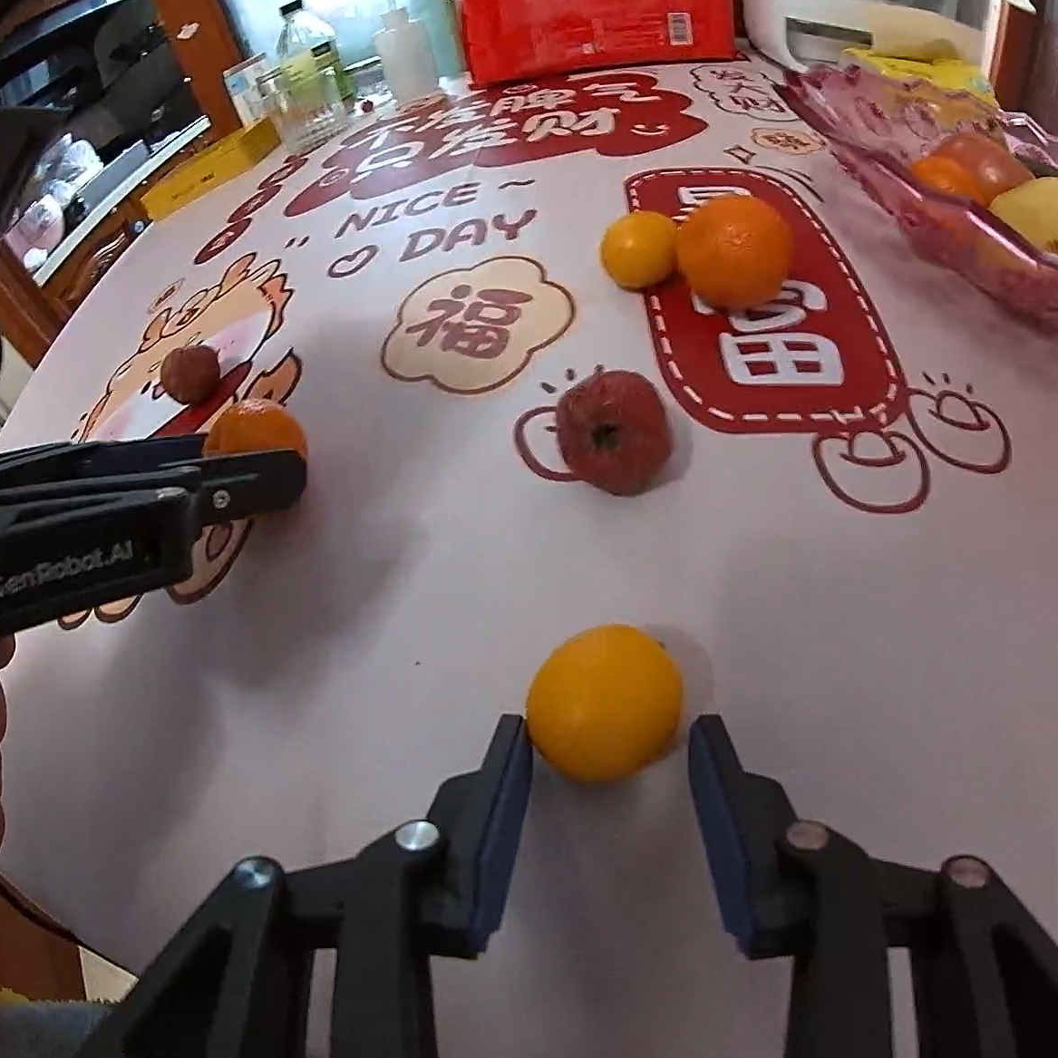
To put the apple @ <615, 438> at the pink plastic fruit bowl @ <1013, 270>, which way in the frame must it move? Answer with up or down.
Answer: up
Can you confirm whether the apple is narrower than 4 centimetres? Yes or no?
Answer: yes
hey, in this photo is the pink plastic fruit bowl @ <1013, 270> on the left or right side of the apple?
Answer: right
